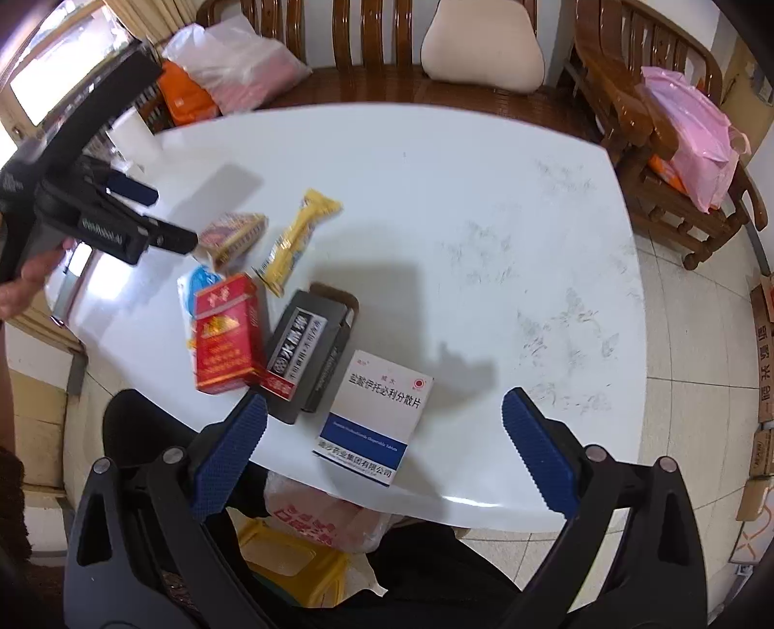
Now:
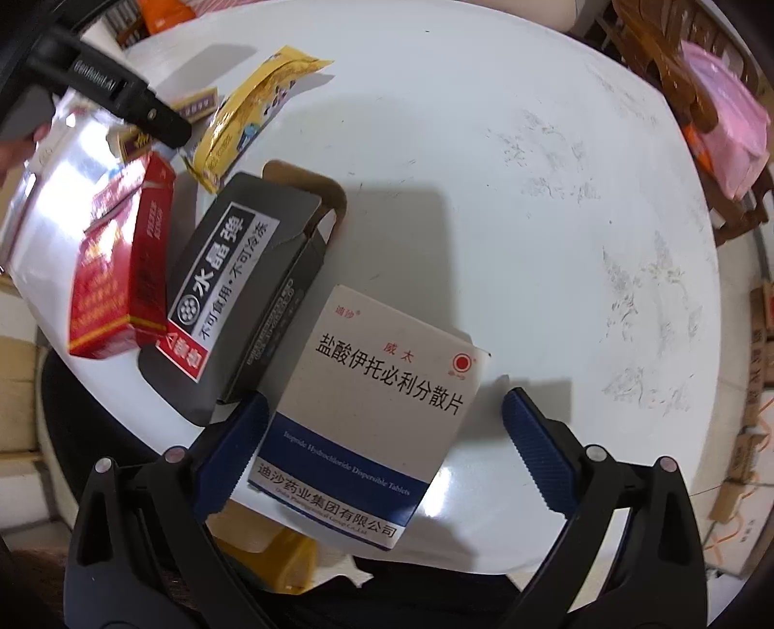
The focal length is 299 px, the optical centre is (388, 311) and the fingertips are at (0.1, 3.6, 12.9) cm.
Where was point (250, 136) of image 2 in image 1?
[297, 258]
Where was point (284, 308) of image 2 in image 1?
[332, 362]
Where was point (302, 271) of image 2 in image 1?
[339, 343]
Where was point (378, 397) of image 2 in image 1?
[379, 401]
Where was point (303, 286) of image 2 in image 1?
[340, 350]
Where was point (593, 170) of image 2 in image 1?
[516, 255]
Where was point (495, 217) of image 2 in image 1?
[443, 303]
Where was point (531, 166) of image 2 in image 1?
[468, 265]
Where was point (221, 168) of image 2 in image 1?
[282, 280]
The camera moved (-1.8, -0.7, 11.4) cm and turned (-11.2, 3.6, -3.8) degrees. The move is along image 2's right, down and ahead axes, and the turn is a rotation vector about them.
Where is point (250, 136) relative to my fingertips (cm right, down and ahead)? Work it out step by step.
Match in image 1: (297, 258)
Lens distortion: too large to triangulate
Estimated depth ≈ 13.6 cm
Right of the camera ≈ -7.9 cm
Down from the camera ≈ -10.0 cm
From the fingertips = (right, down, depth) - fingertips = (-7.9, -10.0, 13.6) - (0.1, 3.6, 12.9) = (-8.0, -13.6, 0.7) cm
Would the fingertips close on that exact spot? no
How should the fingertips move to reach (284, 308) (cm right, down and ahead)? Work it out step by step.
Match in image 1: (332, 362)
Lens distortion: too large to triangulate
Estimated depth ≈ 11.0 cm
Right of the camera ≈ -4.0 cm
Down from the camera ≈ -0.1 cm
From the fingertips = (right, down, depth) - fingertips = (-4.0, -0.1, 11.0) - (0.1, 3.6, 12.9) = (-4.1, -3.7, -1.9) cm
Would the fingertips close on that exact spot? no
